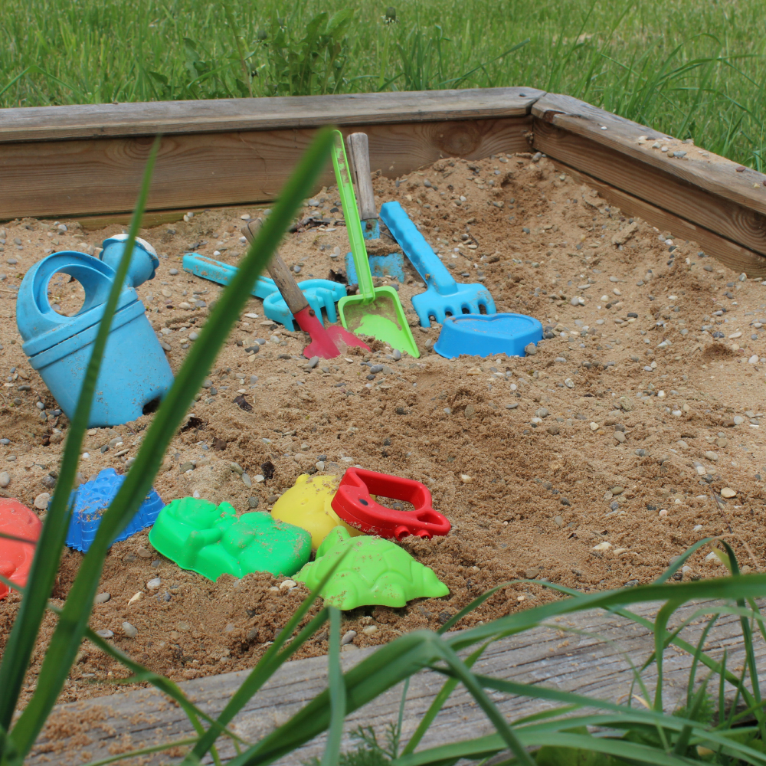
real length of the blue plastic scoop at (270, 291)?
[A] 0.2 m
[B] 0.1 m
A
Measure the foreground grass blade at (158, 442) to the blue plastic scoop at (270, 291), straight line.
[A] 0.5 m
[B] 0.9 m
B
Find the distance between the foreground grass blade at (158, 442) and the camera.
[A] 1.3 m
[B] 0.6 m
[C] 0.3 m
B
